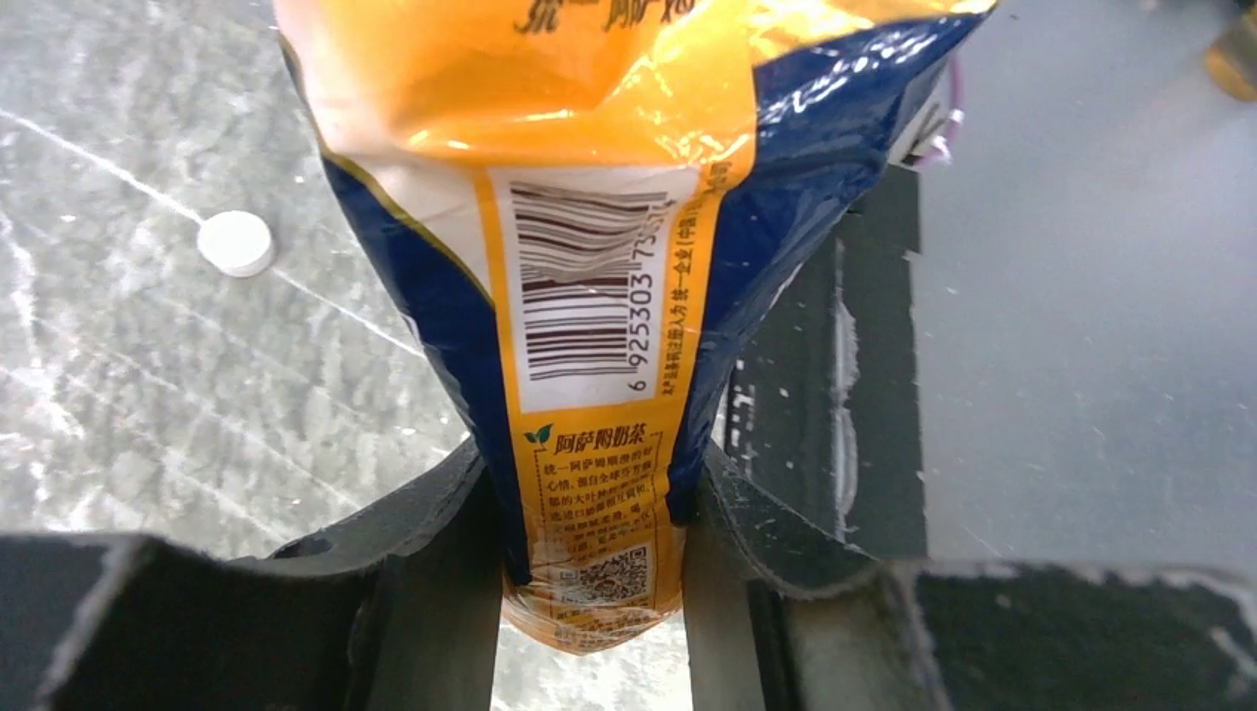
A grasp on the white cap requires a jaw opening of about 34 mm.
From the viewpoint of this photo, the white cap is 315 mm away.
